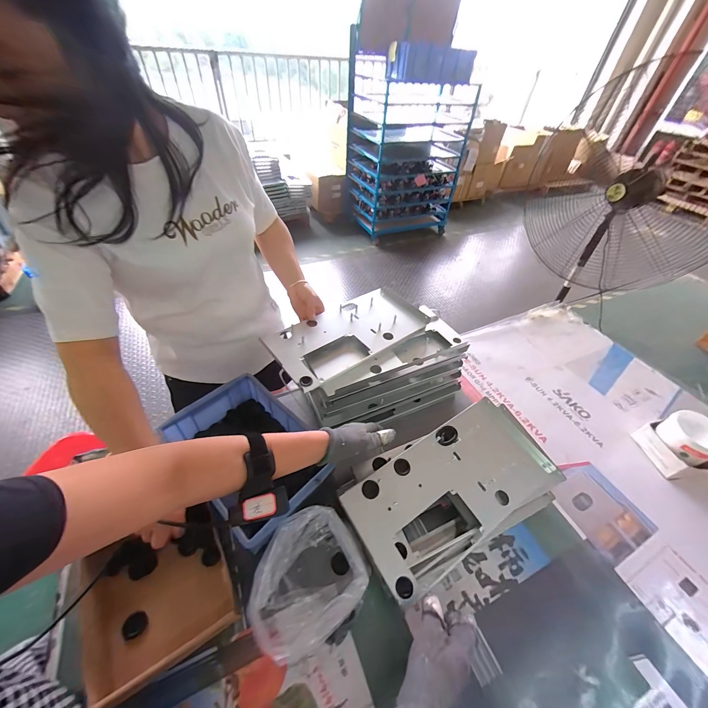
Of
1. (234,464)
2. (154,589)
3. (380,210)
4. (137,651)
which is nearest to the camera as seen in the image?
(234,464)

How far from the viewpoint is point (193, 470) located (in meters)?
0.326

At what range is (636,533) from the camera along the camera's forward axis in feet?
1.826

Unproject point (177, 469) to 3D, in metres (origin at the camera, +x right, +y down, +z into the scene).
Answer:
(-0.186, 0.122, 0.317)

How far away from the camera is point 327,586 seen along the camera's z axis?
0.474 meters

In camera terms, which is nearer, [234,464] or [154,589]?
[234,464]

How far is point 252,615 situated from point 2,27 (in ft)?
2.315

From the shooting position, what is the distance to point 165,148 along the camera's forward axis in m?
0.479

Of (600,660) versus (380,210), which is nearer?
(600,660)

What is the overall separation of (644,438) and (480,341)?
0.417 metres

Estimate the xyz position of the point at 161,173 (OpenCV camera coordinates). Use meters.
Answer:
(-0.313, -0.295, 0.491)

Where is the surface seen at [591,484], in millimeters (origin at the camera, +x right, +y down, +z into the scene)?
(485, 266, 614)

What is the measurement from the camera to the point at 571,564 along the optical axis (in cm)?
51.3

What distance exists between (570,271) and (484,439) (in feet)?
4.438

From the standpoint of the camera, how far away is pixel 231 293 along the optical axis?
1.943ft

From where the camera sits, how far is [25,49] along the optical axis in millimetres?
299

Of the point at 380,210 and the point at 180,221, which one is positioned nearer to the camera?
the point at 180,221

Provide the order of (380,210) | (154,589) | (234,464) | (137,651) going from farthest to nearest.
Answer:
(380,210) → (154,589) → (137,651) → (234,464)

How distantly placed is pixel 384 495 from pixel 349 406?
0.189 metres

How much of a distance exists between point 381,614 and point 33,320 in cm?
250.0

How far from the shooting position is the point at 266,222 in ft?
2.384

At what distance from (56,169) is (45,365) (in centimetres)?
183.1

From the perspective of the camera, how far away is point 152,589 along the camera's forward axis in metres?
0.460
